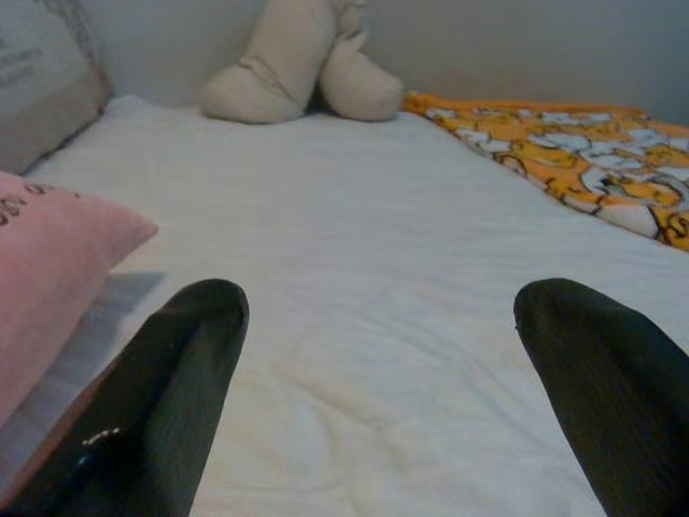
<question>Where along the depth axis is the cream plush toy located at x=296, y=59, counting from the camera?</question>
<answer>96.7 cm</answer>
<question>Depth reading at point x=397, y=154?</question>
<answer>84.6 cm</answer>
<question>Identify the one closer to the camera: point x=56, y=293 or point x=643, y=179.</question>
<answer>point x=56, y=293</answer>
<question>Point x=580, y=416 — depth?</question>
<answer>7.9 cm</answer>
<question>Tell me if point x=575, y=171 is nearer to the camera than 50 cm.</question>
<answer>no</answer>
